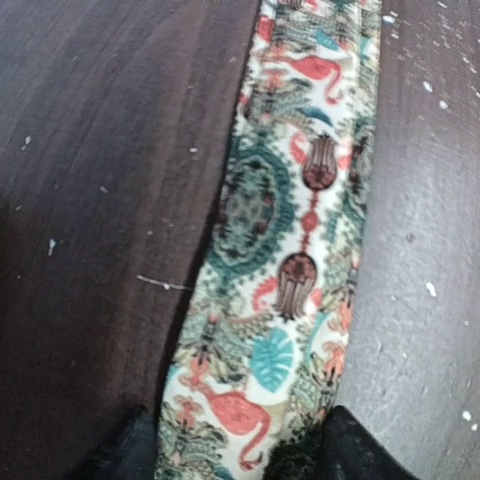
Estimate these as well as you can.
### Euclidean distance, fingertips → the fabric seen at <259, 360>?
About 0.025 meters.

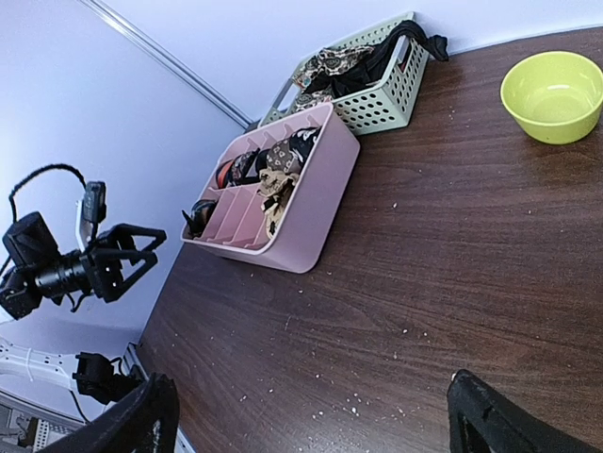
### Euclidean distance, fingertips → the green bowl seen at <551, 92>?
About 0.371 meters.

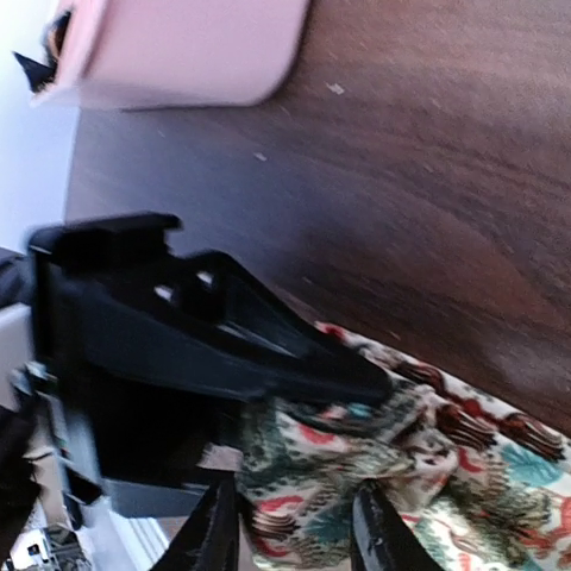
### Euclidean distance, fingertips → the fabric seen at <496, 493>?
About 0.053 meters.

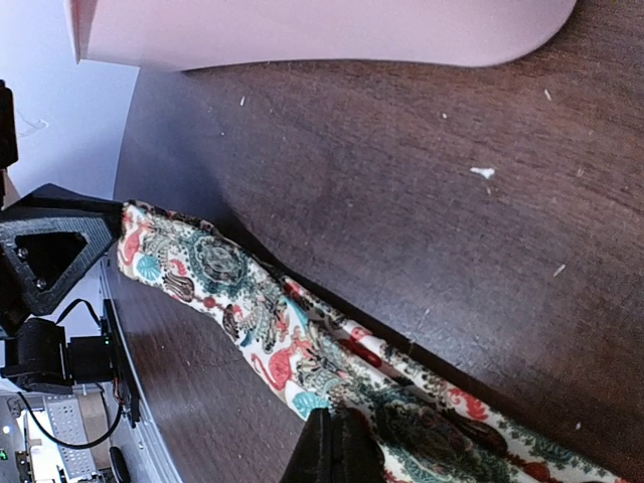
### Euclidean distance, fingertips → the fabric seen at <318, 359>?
About 0.021 meters.

